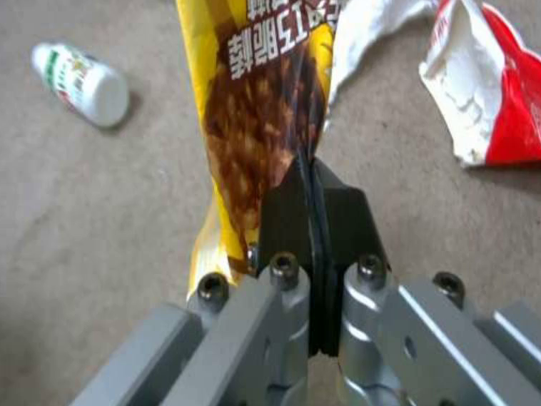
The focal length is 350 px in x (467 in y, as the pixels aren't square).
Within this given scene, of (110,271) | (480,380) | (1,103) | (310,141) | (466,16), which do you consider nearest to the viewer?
(480,380)

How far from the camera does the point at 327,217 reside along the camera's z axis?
0.110 m

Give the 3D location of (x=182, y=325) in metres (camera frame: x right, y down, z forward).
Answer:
(-0.019, 0.020, 0.077)

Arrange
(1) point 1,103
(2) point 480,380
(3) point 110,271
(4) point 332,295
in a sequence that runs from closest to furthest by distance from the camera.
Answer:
1. (2) point 480,380
2. (4) point 332,295
3. (3) point 110,271
4. (1) point 1,103

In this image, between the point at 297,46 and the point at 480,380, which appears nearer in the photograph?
the point at 480,380

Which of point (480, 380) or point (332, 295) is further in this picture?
point (332, 295)

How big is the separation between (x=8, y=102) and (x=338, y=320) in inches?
19.27

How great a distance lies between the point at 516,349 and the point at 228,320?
6.0 cm

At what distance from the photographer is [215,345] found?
0.070 metres

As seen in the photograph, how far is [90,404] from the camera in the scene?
2.44 inches

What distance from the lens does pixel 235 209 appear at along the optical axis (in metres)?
0.129

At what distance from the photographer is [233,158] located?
0.123 meters

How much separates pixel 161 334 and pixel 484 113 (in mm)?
227

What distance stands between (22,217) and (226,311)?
0.362m

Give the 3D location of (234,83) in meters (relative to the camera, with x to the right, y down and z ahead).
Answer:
(-0.012, -0.029, 0.114)

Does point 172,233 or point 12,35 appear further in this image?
point 12,35

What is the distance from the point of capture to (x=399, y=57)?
11.91 inches

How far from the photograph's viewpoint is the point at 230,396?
2.53 inches

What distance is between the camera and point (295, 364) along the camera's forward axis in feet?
0.317

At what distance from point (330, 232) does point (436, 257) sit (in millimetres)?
151

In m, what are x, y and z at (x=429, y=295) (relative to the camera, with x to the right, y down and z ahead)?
(0.036, 0.016, 0.078)

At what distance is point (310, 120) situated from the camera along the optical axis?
0.408ft

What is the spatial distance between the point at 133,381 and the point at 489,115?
234 mm
